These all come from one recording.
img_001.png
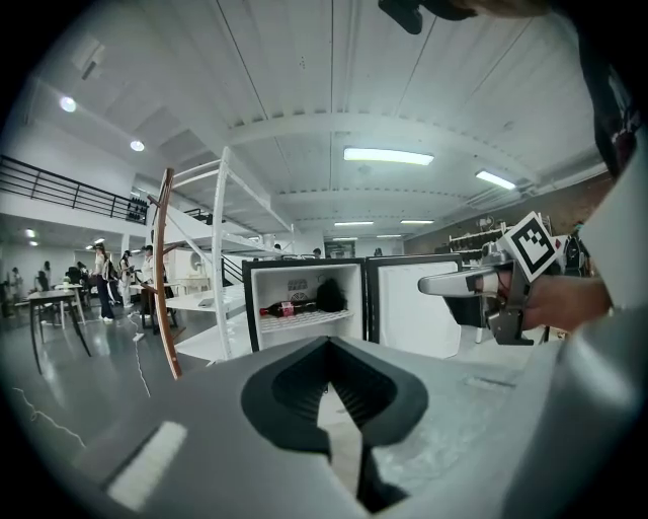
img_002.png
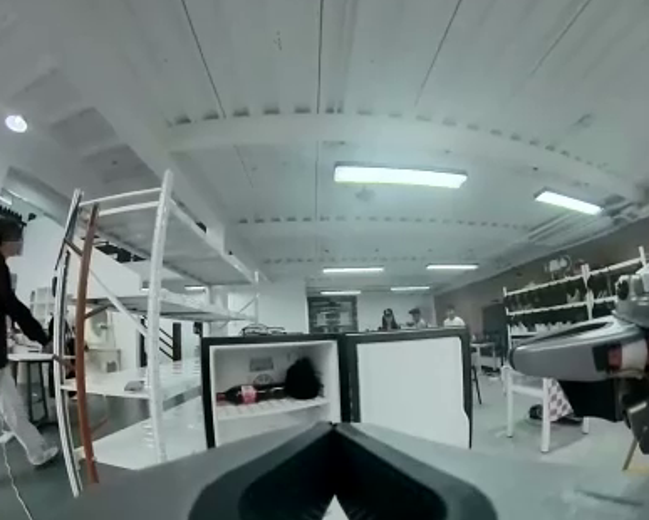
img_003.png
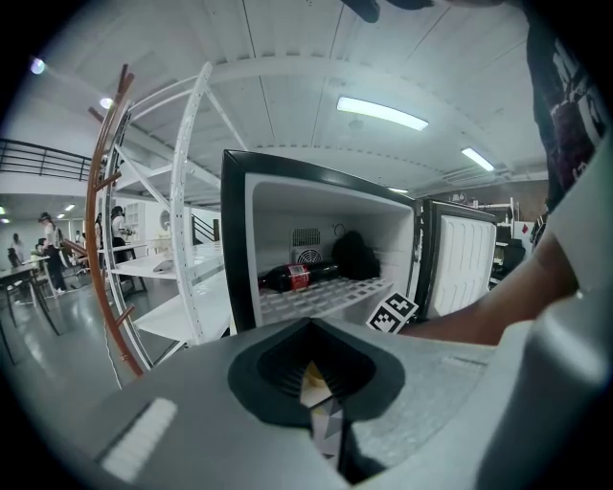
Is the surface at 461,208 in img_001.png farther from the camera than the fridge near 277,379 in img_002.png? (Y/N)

Y

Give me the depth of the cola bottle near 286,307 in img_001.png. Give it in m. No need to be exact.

roughly 0.6 metres

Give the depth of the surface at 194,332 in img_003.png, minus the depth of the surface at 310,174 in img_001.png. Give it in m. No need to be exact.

-2.2 metres

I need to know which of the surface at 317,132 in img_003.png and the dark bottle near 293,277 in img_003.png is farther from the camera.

the surface at 317,132 in img_003.png

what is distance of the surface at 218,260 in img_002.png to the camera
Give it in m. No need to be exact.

roughly 2.0 metres

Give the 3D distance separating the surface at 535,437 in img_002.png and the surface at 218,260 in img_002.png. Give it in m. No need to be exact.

roughly 3.5 metres

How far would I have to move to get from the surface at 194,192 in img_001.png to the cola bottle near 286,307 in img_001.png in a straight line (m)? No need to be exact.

roughly 1.2 metres

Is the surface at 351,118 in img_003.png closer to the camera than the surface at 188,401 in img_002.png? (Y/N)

Y

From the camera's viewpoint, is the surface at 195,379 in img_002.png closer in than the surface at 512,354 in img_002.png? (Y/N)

N

